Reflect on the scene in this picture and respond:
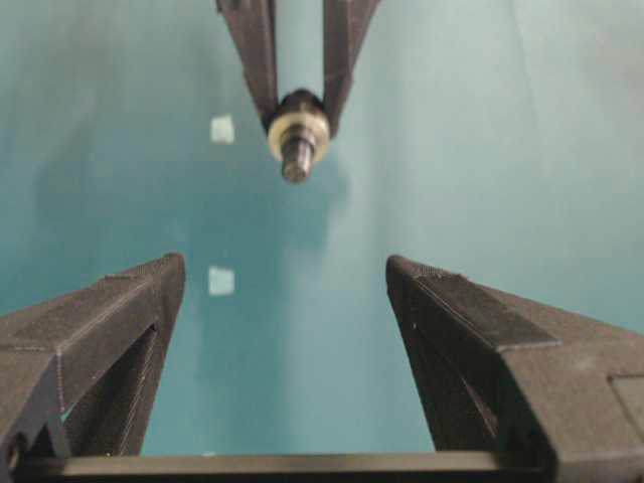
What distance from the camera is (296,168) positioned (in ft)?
0.765

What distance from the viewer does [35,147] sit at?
33.5 centimetres

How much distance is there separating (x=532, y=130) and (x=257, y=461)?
0.340 meters

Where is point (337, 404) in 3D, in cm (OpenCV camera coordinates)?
(1.3, 7.7, 29.6)

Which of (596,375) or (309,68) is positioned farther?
(309,68)

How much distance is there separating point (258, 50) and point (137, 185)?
0.398 ft

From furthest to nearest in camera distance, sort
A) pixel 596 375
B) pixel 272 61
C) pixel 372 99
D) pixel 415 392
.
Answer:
1. pixel 372 99
2. pixel 415 392
3. pixel 272 61
4. pixel 596 375

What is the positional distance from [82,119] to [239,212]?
0.102 meters

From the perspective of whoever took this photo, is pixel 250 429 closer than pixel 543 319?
No

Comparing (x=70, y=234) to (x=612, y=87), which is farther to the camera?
(x=612, y=87)

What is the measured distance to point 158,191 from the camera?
33.1 cm

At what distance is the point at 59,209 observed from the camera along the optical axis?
321 millimetres

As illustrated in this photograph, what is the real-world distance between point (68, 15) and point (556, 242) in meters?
0.306

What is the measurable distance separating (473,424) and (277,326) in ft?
0.654

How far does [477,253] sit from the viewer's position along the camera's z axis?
335 mm

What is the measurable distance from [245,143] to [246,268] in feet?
0.240

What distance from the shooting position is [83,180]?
1.080 ft

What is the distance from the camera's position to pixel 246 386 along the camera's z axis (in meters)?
0.295

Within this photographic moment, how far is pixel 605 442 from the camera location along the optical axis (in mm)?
69

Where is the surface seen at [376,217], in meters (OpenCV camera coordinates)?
(0.035, -0.010, 0.338)

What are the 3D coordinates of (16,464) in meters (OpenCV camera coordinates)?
(-0.033, 0.026, 0.072)

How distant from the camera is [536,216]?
348mm

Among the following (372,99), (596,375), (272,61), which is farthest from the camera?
(372,99)
